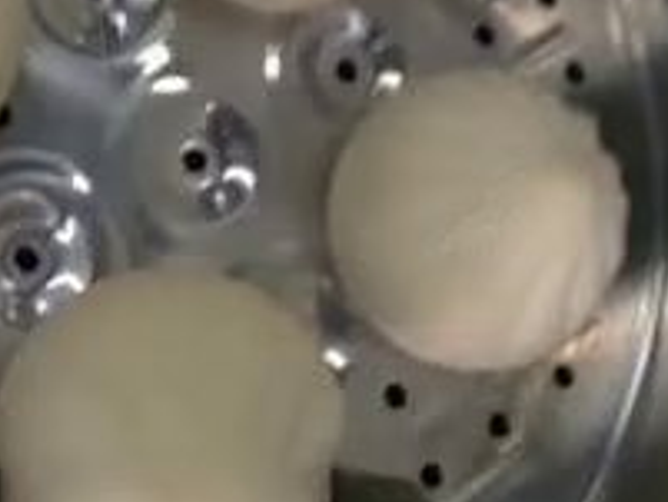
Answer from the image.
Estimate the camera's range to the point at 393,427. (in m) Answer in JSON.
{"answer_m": 0.298}
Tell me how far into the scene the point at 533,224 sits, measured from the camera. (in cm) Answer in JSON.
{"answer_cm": 27.0}
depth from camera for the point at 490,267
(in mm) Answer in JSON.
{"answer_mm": 269}
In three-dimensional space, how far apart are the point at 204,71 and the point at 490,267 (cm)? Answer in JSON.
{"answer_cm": 8.6}
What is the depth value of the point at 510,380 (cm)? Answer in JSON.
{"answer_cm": 30.7}
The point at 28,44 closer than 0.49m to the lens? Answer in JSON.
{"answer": true}
